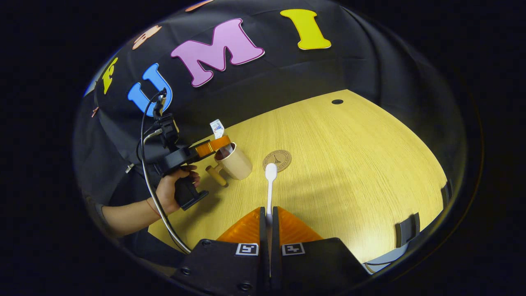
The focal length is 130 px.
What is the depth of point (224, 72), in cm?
45.6
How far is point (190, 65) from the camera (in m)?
0.388
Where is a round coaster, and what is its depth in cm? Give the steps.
Location: (280, 157)
Endpoints: (263, 160), (291, 160)
Size in the image = 291 - 263 = 28 px
Real size: about 8.4 cm
Distance from the camera = focal length * real size / size in the image = 130 * 8.4 / 28 = 39.0 cm
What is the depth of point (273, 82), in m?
0.520
